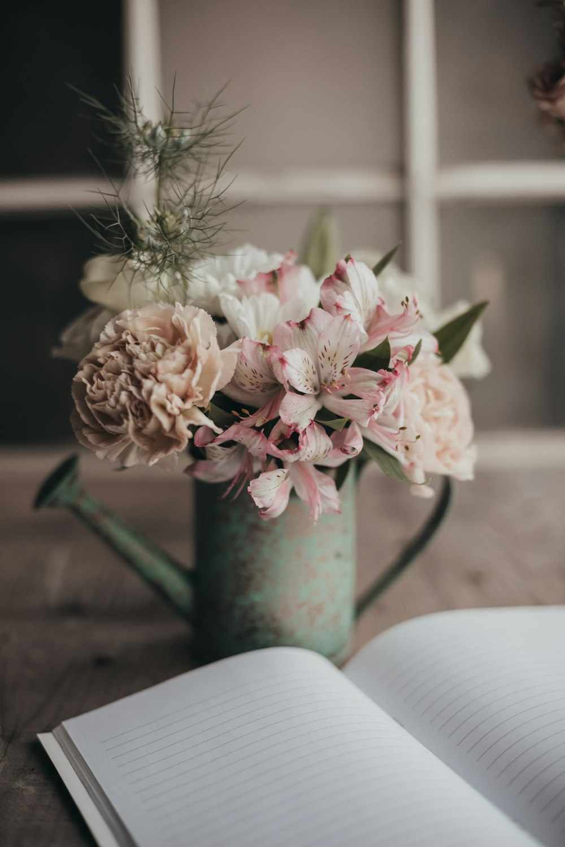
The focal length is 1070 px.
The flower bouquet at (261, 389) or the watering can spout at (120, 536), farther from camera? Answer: the watering can spout
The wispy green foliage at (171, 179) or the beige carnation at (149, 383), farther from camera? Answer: the wispy green foliage
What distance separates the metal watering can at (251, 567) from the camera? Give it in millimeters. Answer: 559 millimeters
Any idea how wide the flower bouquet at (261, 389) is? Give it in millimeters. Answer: 197 millimeters
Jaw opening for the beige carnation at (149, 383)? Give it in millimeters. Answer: 79 millimeters
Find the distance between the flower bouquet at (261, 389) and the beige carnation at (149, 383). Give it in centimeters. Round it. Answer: 6 centimeters
